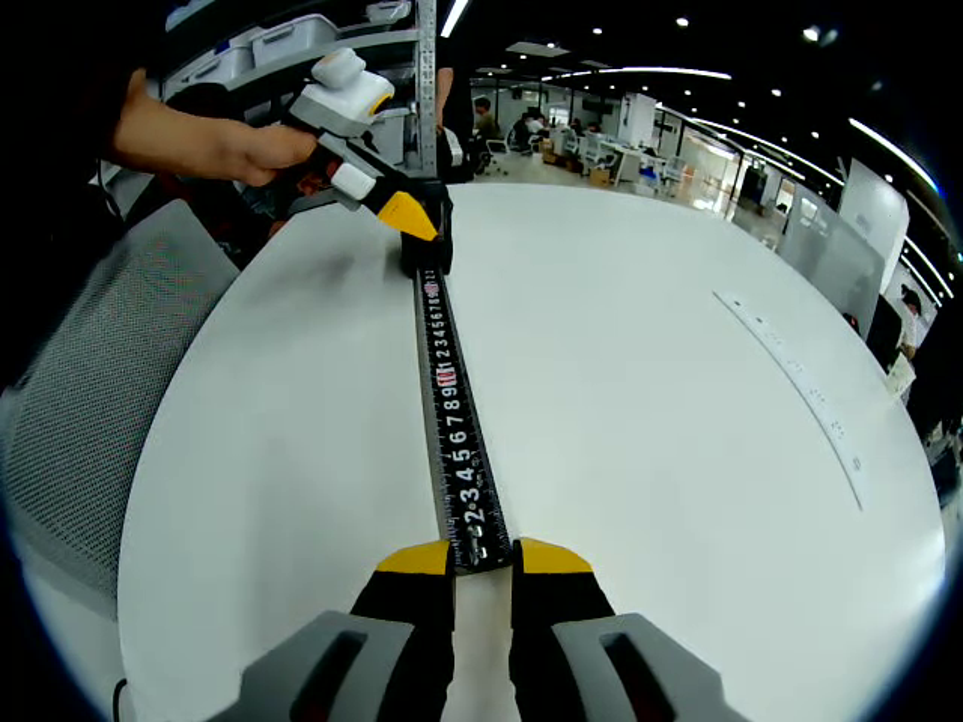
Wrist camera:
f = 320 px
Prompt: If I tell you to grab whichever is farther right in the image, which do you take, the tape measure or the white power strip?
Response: The white power strip

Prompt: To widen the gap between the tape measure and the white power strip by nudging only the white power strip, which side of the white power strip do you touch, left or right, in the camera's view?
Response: Left

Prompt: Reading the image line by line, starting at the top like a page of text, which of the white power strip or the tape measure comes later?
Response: The tape measure

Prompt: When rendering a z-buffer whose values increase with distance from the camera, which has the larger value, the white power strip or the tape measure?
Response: The white power strip

